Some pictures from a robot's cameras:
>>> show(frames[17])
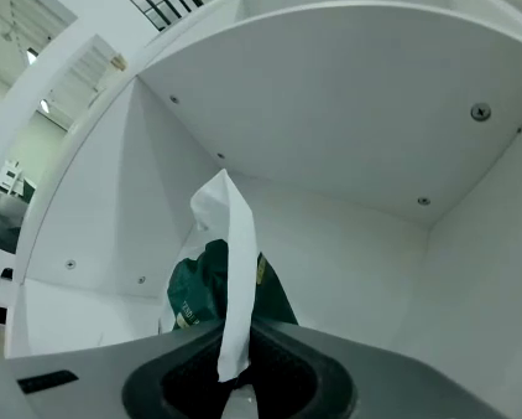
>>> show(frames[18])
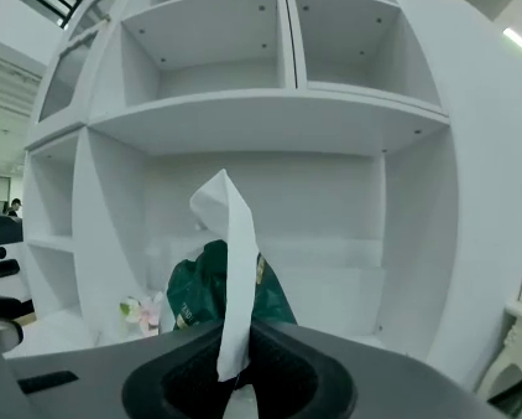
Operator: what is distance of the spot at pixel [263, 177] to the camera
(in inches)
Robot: 20.5
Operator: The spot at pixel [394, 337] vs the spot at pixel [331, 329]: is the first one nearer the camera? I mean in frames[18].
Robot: yes
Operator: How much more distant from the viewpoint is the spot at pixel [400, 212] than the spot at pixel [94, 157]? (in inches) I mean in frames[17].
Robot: 1.7
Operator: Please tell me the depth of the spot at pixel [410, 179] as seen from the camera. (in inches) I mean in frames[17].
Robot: 6.7
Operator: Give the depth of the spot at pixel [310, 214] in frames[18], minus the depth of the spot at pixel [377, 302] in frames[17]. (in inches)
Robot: 12.0
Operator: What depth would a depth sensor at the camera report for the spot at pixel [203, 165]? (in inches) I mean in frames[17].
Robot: 13.6
